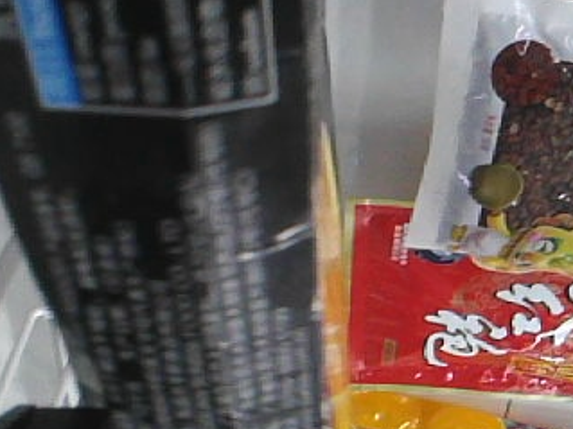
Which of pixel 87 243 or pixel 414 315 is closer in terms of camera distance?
pixel 87 243

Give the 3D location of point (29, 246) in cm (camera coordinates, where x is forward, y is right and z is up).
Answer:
(11.5, -3.2, -0.4)

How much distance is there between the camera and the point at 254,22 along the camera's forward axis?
9.3 centimetres

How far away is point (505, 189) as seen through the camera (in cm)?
38.0

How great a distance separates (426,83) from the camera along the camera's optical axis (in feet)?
1.52

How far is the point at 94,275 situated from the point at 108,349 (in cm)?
1.4

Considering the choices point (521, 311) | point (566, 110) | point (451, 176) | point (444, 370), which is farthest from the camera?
point (444, 370)

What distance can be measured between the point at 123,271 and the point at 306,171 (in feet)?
0.09

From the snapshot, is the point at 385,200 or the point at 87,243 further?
the point at 385,200

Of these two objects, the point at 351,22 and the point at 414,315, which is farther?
the point at 414,315

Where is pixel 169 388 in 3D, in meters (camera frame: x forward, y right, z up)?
(0.128, -0.017, -0.025)

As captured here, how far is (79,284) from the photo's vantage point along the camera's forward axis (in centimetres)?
11.8

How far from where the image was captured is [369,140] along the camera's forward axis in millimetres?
491

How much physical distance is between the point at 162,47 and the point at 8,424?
0.05m

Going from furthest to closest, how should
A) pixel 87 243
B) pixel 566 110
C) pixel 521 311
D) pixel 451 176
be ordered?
pixel 521 311 → pixel 451 176 → pixel 566 110 → pixel 87 243

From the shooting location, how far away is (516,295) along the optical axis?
0.49 metres

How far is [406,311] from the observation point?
50.6 centimetres

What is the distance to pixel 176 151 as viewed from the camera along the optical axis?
102 mm

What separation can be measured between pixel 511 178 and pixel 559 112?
0.04m

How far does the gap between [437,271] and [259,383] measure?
0.37m

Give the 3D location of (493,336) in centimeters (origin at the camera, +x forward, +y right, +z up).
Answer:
(50.6, 12.0, -7.1)

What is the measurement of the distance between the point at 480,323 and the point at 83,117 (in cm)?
42.9

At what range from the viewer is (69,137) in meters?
0.10
